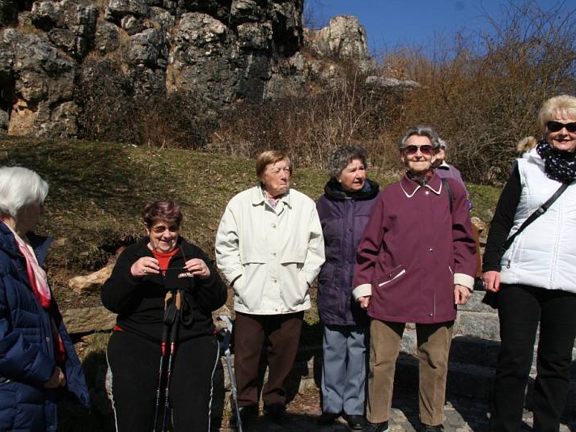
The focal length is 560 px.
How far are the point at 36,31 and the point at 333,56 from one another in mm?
9423

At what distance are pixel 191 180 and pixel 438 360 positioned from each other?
14.6 feet

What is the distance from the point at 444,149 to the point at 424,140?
124 centimetres

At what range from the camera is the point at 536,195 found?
10.6 ft

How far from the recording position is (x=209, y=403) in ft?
10.5

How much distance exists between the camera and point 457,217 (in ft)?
11.6

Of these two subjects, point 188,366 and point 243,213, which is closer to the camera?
point 188,366

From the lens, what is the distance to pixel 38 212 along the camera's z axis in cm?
270

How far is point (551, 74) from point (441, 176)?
7.44 meters

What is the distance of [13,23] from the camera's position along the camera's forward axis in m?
10.6

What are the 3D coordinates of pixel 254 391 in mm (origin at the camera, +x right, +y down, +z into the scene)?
(-234, 1226, 3903)

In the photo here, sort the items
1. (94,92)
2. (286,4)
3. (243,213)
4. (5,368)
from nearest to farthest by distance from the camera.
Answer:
(5,368)
(243,213)
(94,92)
(286,4)

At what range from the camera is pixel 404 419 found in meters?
4.10

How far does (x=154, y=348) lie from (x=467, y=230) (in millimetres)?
2038

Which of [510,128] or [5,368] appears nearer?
[5,368]

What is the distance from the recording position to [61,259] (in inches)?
188

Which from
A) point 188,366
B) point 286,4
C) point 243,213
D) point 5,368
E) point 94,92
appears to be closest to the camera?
point 5,368

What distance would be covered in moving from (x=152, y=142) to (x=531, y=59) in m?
7.09

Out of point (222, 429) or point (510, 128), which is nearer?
point (222, 429)

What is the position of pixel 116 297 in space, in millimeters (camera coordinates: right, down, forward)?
(-981, 466, 3216)

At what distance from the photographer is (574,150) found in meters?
3.20

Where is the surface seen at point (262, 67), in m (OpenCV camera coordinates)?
(-0.67, -3.88, 14.66)

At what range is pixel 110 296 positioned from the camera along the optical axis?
3226 mm
